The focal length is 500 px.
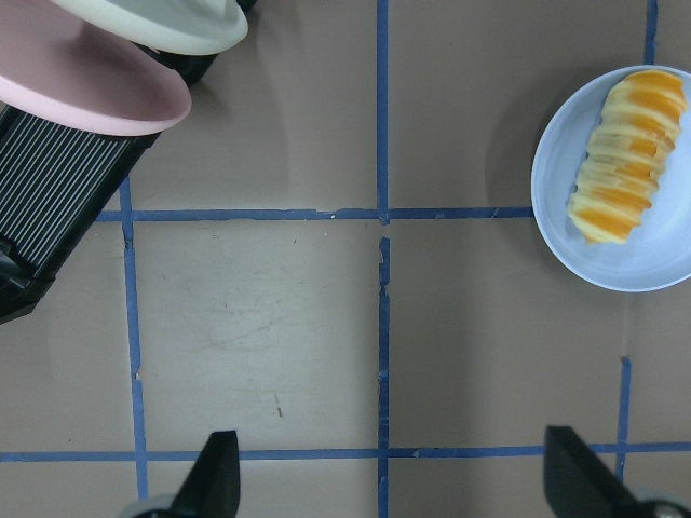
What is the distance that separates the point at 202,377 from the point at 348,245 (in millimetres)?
192

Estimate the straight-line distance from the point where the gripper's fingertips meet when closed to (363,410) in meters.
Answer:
0.349

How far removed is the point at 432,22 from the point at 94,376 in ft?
1.514

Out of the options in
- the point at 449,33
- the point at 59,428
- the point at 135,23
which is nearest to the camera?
the point at 135,23

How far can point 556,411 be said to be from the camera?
0.501 metres

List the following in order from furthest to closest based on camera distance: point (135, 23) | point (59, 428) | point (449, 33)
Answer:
1. point (59, 428)
2. point (449, 33)
3. point (135, 23)

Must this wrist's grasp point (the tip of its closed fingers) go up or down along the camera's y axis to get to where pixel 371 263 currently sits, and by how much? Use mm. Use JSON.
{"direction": "up", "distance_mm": 55}

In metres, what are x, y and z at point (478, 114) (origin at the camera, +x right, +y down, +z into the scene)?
(0.120, -0.135, 0.462)

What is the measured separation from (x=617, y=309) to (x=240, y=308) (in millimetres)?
366

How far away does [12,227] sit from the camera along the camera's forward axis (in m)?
0.449

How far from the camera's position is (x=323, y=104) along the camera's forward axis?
458 millimetres

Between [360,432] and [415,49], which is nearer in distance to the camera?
[415,49]

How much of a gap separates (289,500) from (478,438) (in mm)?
201

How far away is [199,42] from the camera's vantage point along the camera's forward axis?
1.090 feet

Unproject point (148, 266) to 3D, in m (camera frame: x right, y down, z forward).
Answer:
(-0.189, 0.005, 0.474)

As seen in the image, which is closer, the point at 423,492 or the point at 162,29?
the point at 162,29

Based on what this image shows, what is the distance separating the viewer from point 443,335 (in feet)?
1.603

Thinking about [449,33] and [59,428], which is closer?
[449,33]

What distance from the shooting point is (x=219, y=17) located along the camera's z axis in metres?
0.409

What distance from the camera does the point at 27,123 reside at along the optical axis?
439 mm

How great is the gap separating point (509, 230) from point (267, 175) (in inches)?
9.21

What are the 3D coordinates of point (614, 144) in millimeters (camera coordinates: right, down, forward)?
(228, -100, 428)

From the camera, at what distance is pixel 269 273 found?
0.478m

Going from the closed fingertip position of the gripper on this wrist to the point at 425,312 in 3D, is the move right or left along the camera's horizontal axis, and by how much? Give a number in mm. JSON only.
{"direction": "right", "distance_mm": 63}

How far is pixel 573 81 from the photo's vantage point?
45.9 cm

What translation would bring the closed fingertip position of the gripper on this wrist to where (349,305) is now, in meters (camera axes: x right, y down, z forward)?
(-0.012, -0.014, 0.323)

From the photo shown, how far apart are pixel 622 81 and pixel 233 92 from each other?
13.44 inches
